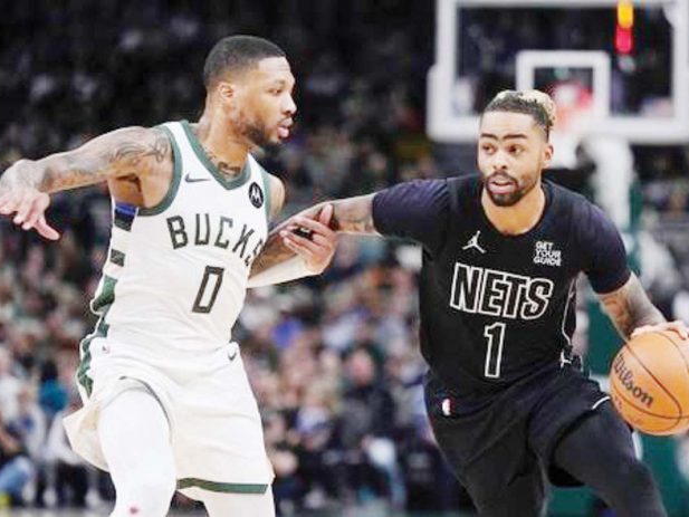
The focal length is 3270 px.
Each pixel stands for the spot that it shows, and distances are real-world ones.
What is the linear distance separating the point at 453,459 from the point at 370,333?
17597mm

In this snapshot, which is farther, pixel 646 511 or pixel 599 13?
pixel 599 13

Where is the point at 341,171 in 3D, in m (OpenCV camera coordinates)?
(-0.04, -1.04, 39.16)

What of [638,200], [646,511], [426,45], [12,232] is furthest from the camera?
[426,45]

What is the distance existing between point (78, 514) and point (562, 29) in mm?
5697

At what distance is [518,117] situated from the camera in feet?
40.9

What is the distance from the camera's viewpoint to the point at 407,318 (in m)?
32.1

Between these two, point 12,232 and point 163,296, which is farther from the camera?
point 12,232

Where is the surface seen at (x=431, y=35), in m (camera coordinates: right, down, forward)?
(1.24, -3.18, 46.56)

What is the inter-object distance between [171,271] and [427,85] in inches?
1274

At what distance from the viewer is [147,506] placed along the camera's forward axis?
11222 millimetres

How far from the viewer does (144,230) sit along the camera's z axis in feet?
40.2

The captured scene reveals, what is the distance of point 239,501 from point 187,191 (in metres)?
1.19

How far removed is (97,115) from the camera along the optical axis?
137 feet

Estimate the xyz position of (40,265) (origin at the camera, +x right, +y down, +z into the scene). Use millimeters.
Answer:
(-3173, 70, 34205)

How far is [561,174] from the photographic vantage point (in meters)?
22.6

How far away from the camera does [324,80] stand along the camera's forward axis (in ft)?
147

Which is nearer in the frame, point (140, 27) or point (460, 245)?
point (460, 245)

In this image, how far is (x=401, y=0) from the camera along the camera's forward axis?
47903 mm

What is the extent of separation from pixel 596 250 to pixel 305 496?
15334mm

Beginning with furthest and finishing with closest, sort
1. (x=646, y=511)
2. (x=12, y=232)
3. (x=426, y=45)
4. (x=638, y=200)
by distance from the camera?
(x=426, y=45) > (x=12, y=232) > (x=638, y=200) > (x=646, y=511)

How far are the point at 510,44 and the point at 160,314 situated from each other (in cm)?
1342

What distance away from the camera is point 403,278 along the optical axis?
108ft
